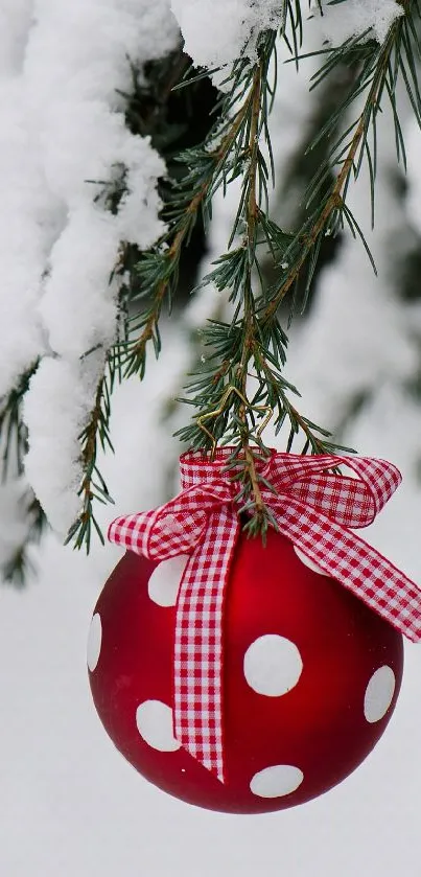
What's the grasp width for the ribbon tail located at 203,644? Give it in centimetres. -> The ribbon tail located at 203,644: about 1.1 cm.
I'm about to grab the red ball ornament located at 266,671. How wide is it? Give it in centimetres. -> About 7.9 cm, judging by the image.
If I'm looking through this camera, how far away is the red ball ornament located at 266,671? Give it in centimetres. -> Looks like 32.8 cm.
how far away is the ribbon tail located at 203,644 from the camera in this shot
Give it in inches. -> 12.9 in or so.
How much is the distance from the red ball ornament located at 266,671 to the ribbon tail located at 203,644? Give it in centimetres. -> That's roughly 1.7 cm.
